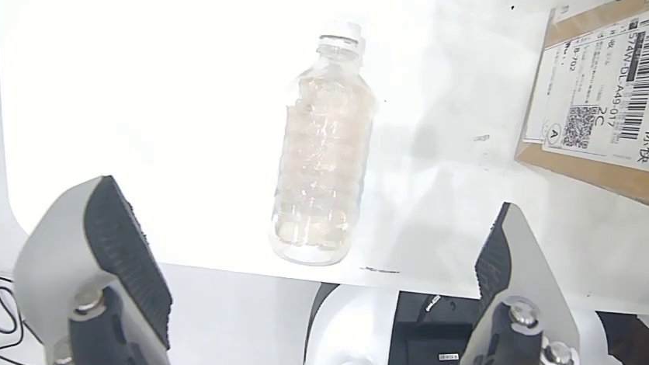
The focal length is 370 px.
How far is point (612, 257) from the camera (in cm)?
32.8
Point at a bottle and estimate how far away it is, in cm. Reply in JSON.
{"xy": [332, 106], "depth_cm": 26.4}
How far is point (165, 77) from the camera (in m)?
0.315
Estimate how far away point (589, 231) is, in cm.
32.4
